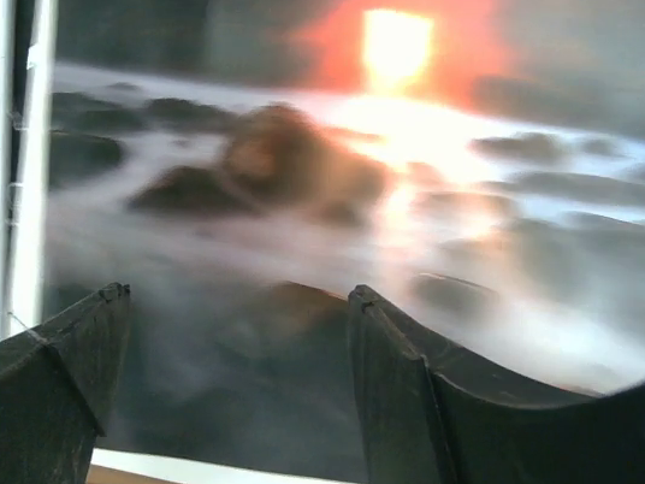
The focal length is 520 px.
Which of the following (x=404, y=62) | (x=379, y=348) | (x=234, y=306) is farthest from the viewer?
(x=234, y=306)

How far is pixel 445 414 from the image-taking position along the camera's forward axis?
0.242ft

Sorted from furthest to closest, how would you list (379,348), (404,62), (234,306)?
(234,306), (404,62), (379,348)

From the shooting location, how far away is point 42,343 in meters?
0.093

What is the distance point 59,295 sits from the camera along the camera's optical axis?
244 millimetres

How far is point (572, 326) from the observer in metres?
0.262

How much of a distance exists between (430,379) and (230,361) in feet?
0.619

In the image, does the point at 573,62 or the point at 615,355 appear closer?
the point at 573,62

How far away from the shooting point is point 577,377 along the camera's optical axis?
0.268m

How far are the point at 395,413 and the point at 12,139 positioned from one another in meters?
0.218

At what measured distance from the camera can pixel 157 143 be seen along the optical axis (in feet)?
0.759

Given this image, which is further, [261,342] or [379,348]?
[261,342]

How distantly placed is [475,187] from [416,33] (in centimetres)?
7.3

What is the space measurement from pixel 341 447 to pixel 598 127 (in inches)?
7.61

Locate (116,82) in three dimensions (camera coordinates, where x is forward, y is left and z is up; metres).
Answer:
(0.224, 0.093, 0.072)

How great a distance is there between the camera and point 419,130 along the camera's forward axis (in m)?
0.237

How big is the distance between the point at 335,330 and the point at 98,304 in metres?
0.151

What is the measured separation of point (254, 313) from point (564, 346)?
0.492 feet

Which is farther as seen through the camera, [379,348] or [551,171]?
[551,171]

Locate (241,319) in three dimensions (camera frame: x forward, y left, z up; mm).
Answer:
(252, 40, -38)

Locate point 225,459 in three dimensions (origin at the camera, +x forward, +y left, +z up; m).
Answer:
(0.268, 0.051, -0.113)

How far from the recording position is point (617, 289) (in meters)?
0.259

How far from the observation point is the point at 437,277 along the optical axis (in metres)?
0.253
